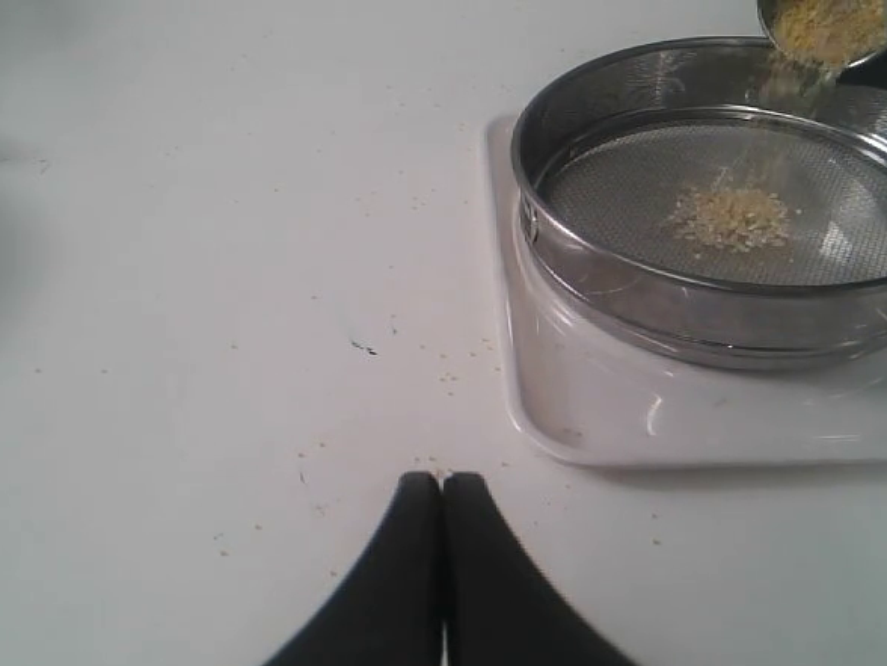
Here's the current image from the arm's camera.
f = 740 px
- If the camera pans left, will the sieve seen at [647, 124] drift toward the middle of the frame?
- no
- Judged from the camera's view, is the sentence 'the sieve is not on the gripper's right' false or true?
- false
